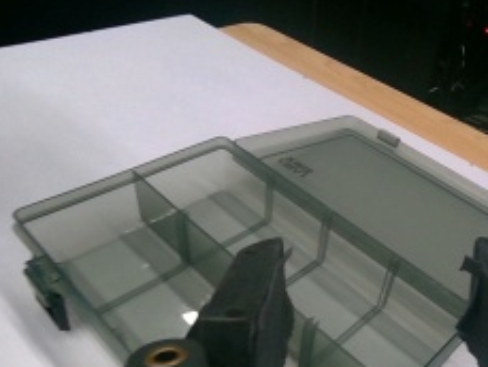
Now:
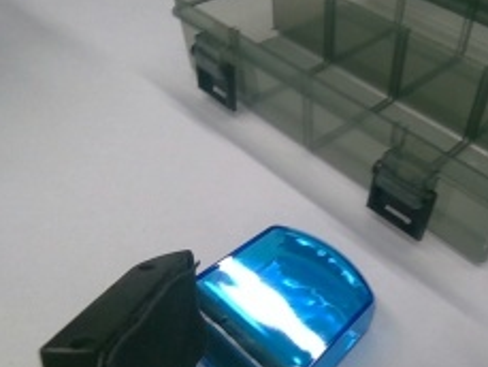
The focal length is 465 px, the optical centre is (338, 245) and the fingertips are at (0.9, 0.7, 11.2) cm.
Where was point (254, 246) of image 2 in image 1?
out of view
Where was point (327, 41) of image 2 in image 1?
[183, 245]
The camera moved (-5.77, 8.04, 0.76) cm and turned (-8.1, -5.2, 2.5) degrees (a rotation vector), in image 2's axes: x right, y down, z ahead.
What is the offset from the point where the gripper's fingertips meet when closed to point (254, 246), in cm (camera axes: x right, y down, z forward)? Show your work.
In image 1: out of view, so can't triangulate
Depth ≈ 15.9 cm
Right of the camera = (x − centre x) × depth / focal length = (254 − 338) × 15.9 / 465 = -2.9 cm
Down from the camera = (y − centre y) × depth / focal length = (246 − 245) × 15.9 / 465 = 0.0 cm
Offset = (right, down, depth) − fingertips = (-2.9, 0.0, 15.9) − (0.9, 0.7, 11.2) = (-3.8, -0.7, 4.7) cm
Between the fingers? no
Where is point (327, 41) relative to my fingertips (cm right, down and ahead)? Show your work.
In image 1: (183, 245)
Lens distortion: small
Without the rotation = (183, 245) rotated by (8.1, 5.2, -2.5) degrees = (226, 185)
Parallax in y = 185 − 41 = 144 px
Pixels from centre = 185 − 245 = -60 px
Depth = (focal length × move down − pixels from centre × move ahead) / parallax = (465 × 8.04 − (-60) × 0.76) / 144 = (3738.6 − (-45.6)) / 144 = 3784.2 / 144 = 26.3 cm
Right of the camera = (x − centre x) × depth / focal length = (327 − 338) × 26.3 / 465 = -0.6 cm
Down from the camera = (y − centre y) × depth / focal length = (41 − 245) × 26.3 / 465 = -11.5 cm
Offset = (right, down, depth) − fingertips = (-0.6, -11.5, 26.3) − (0.9, 0.7, 11.2) = (-1.5, -12.2, 15.1) cm
Between the fingers? no
